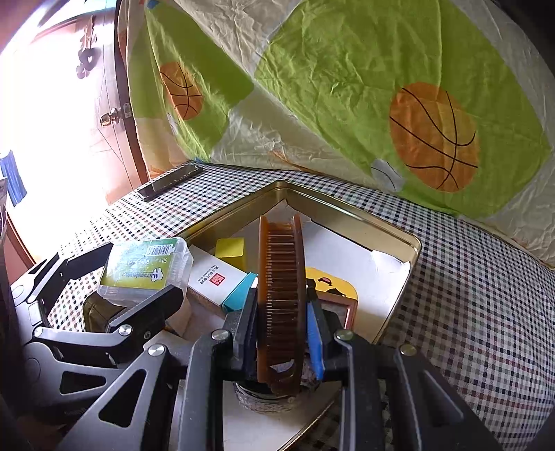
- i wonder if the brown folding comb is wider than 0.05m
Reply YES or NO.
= NO
